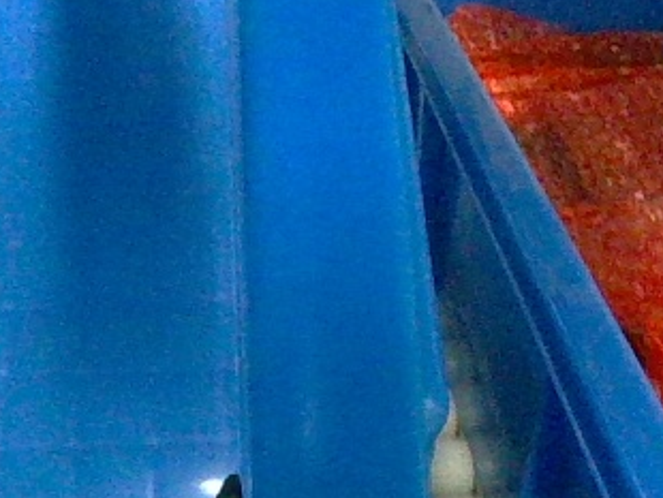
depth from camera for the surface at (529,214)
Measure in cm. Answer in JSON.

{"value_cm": 27.6}

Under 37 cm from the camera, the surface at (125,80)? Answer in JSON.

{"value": true}

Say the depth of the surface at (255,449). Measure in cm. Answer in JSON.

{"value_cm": 7.1}

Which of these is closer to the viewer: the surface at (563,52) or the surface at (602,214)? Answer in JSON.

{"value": "surface at (602,214)"}

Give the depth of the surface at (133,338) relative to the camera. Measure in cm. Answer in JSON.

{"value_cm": 24.5}

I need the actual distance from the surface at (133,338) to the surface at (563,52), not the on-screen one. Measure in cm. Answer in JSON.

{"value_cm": 38.1}

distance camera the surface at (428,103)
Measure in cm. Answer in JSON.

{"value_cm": 33.6}

